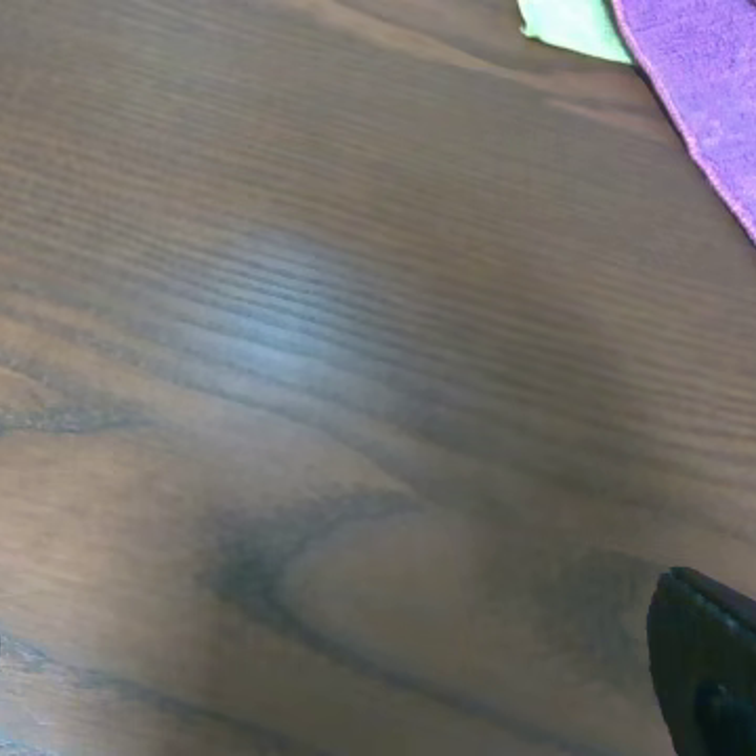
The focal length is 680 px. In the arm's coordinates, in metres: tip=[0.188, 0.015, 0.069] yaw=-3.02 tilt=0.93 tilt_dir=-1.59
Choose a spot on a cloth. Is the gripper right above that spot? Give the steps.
Cloth: pixel (589, 30)
Where the gripper would land: (247, 670)
Gap right in the picture ≈ 0.136 m
Gap up in the picture ≈ 0.260 m
Picture right, in the arm's axes = (cos(yaw), sin(yaw)) = (cos(-3.02), sin(-3.02)) = (-0.993, -0.121)
Picture up, in the arm's axes = (-sin(yaw), cos(yaw)) = (0.121, -0.993)
Move = gap right · picture right + gap up · picture up = 0.136 · (-0.993, -0.121) + 0.260 · (0.121, -0.993) = (-0.104, -0.275) m
Target = tip + move = (0.188, 0.015) + (-0.104, -0.275) = (0.084, -0.260) m
Distance to move = √((-0.104)² + (-0.275)²) = 0.294 m
Lined up (within 0.02 m)? 0.294 ≥ 0.02, so no
